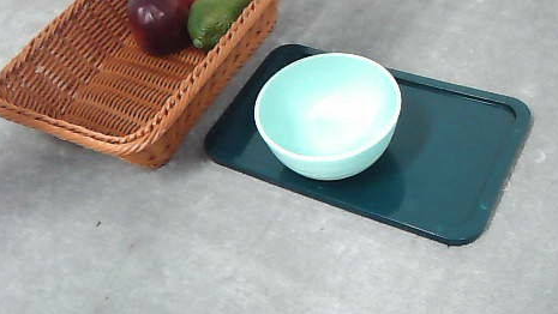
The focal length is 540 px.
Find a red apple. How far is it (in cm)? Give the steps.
Location: (159, 12)
Opposite edges: (130, 22), (186, 20)
Apparent size = √((186 - 130)² + (22 - 20)²) = 56 px
Real size ≈ 5.4 cm
Distance from the camera = focal length × real size / apparent size = 540 × 5.4 / 56 = 52.1 cm
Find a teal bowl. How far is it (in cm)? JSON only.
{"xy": [327, 113], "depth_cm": 48.8}
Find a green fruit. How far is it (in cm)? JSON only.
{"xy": [222, 2], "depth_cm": 51.8}
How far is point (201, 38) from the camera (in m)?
0.52
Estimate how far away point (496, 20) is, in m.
0.55
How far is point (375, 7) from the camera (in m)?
0.59
